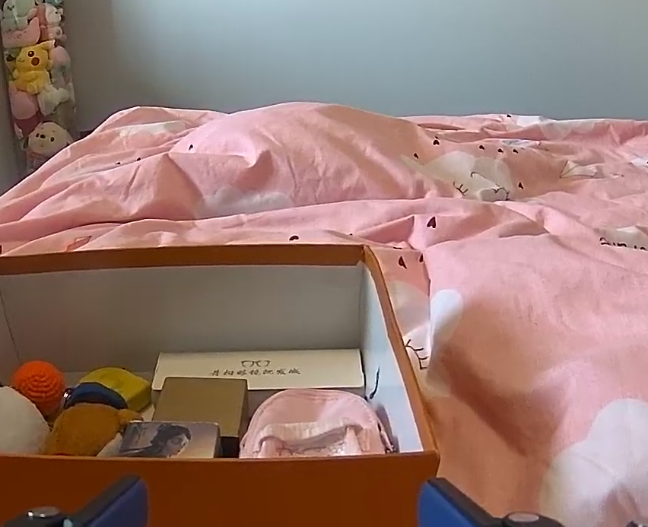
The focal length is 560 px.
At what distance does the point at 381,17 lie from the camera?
181.4 cm

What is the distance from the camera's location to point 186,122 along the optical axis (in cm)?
116.1

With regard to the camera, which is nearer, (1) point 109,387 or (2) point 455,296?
(1) point 109,387

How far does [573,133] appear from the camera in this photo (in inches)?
45.38

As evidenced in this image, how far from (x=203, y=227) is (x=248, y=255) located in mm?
306

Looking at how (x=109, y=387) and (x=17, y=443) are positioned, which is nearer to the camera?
(x=17, y=443)

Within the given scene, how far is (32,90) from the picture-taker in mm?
1749

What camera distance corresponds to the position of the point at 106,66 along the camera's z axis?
1.923 meters

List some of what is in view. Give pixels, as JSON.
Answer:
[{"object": "orange box", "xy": [159, 523]}]

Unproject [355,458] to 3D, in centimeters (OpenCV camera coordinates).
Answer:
(1.4, 8.4, 23.7)

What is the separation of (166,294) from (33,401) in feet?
0.448

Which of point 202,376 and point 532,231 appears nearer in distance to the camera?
point 202,376

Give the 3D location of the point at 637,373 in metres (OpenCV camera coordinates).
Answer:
(0.186, 0.058, 0.296)

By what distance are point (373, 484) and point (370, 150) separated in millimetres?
590

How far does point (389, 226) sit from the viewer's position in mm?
640

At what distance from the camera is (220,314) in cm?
44.4

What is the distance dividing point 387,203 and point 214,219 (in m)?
0.224

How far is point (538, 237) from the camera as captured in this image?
491mm
